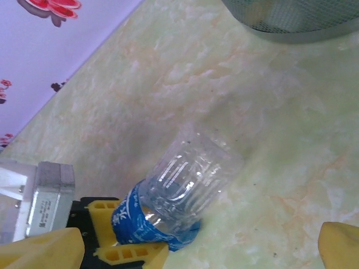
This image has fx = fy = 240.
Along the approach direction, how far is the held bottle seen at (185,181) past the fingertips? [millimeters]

98 millimeters along the approach axis.

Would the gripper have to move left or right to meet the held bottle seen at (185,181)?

Easy: left.

